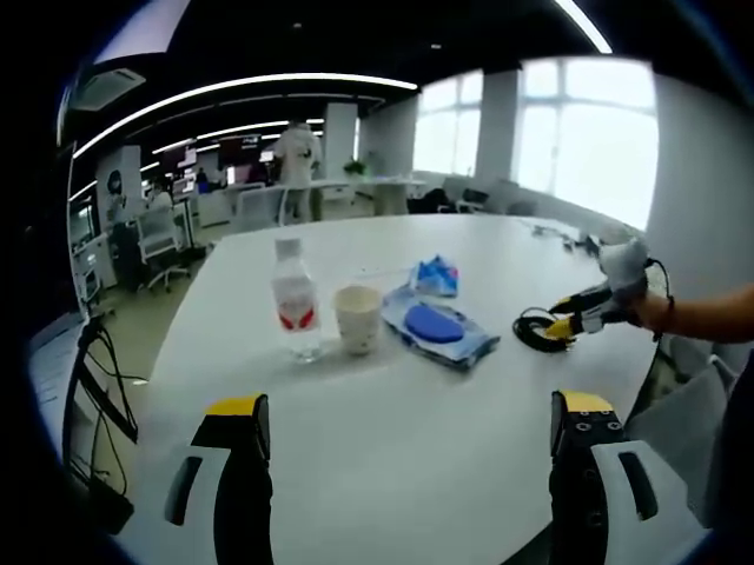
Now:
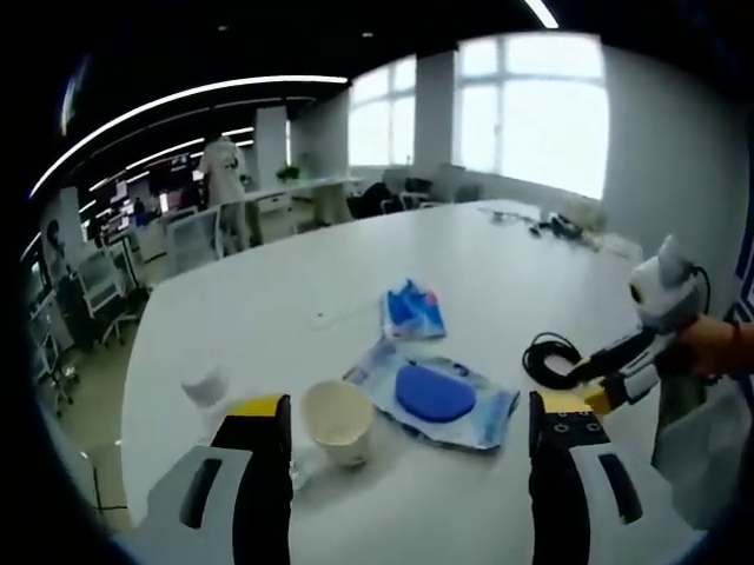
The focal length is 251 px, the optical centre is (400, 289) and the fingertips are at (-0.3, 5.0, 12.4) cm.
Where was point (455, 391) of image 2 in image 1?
[448, 326]
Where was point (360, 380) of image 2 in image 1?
[381, 305]
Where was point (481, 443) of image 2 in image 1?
[455, 357]
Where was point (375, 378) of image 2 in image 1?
[392, 307]
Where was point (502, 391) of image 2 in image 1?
[484, 334]
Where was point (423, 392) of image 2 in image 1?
[425, 322]
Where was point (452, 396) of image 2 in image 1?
[446, 328]
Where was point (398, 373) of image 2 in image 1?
[411, 308]
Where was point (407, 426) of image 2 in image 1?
[405, 336]
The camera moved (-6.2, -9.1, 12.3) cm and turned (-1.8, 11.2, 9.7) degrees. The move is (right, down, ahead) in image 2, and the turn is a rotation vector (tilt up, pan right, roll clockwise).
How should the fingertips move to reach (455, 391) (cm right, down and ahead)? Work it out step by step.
Same point in image 1: (448, 326)
Lens distortion: too large to triangulate
Depth by eye ≈ 29.9 cm
Right of the camera ≈ 7.0 cm
Down from the camera ≈ 13.1 cm
From the fingertips = (right, down, depth) - fingertips = (7.0, 13.1, 29.9) - (-0.3, 5.0, 12.4) = (7.3, 8.1, 17.5) cm
Between the fingers? no
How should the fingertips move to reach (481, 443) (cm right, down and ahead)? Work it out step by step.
Same point in image 1: (455, 357)
Lens distortion: too large to triangulate
Depth by eye ≈ 22.4 cm
Right of the camera ≈ 8.7 cm
Down from the camera ≈ 16.6 cm
From the fingertips = (right, down, depth) - fingertips = (8.7, 16.6, 22.4) - (-0.3, 5.0, 12.4) = (9.0, 11.6, 10.0) cm
Between the fingers? no
